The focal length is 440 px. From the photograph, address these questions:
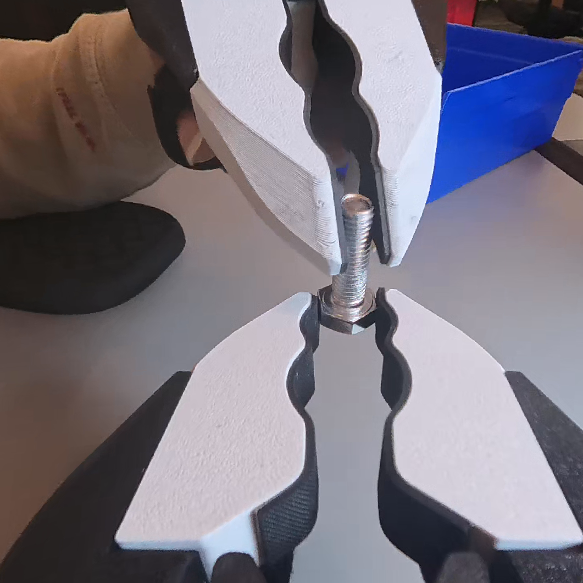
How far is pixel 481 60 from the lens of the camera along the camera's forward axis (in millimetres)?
565

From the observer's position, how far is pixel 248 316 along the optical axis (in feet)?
0.977

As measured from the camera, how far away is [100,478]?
74 mm

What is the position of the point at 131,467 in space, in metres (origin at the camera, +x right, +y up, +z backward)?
(-0.026, -0.030, -0.076)

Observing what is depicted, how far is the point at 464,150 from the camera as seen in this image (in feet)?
1.295

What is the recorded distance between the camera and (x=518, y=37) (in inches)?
20.47

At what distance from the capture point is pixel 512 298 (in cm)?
29.5

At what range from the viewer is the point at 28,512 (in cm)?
20.2

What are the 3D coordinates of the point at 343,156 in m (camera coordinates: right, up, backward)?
(0.021, 0.049, -0.167)

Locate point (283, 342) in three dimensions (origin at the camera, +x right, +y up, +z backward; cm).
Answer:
(-0.1, -1.3, -10.5)

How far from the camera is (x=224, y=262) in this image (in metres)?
0.351

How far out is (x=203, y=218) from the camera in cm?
40.7

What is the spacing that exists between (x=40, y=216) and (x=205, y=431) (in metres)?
0.354
